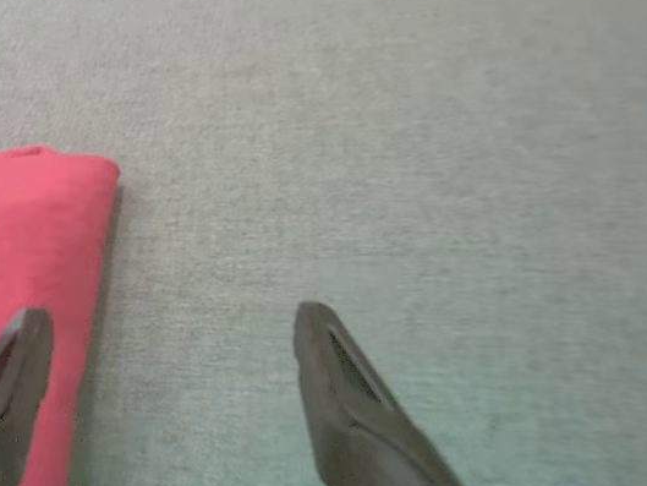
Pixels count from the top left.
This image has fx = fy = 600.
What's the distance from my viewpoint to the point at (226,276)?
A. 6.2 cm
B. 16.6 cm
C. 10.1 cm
B
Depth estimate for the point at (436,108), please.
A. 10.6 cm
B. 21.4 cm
B
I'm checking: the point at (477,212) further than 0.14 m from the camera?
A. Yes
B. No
A
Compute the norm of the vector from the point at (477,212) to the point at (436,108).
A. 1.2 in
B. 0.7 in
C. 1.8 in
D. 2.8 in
C
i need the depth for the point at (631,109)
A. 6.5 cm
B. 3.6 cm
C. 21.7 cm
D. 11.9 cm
C
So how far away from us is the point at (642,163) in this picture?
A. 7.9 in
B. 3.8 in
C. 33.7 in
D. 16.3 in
A
